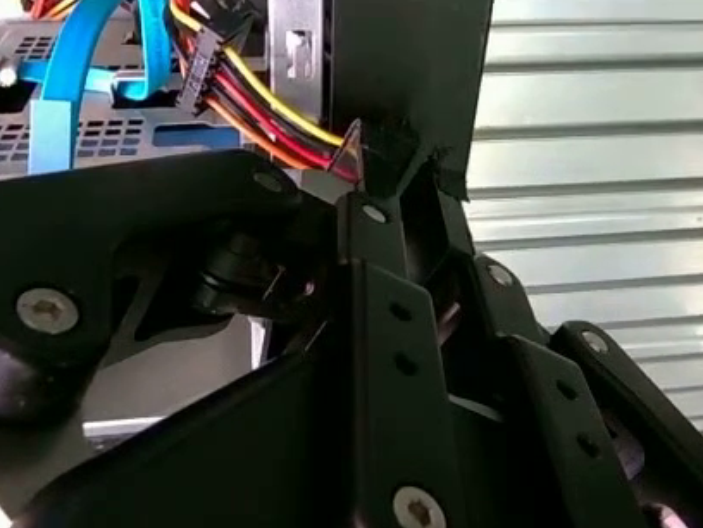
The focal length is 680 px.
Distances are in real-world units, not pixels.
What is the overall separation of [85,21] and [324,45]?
2.10 inches

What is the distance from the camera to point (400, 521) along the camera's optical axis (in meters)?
0.066

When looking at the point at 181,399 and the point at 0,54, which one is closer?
the point at 181,399

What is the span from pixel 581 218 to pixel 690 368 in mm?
192

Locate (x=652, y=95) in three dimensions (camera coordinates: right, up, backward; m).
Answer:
(0.167, 0.093, -0.375)

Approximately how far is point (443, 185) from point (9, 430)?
0.105 metres

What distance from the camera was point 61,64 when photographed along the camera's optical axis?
0.140 m

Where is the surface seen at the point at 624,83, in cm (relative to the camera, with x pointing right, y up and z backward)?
(14.9, 9.8, -36.8)

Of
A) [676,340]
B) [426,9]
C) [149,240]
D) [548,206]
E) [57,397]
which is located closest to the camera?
[57,397]

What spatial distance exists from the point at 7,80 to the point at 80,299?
0.198m

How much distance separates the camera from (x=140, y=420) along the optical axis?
0.228 m

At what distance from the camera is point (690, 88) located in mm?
376

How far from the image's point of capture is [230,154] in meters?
0.118

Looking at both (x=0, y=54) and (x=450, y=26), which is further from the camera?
(x=0, y=54)

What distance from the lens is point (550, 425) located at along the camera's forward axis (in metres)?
0.087

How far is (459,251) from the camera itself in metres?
0.137

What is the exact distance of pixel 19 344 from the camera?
2.67 inches

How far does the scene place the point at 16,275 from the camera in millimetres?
74

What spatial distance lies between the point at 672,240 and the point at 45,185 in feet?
1.431

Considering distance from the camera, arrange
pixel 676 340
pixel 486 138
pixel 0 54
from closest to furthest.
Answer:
pixel 0 54 < pixel 486 138 < pixel 676 340

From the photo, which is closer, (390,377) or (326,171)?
(390,377)

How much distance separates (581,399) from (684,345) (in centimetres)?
46.9

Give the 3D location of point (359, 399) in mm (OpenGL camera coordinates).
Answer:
(1, -15, -77)
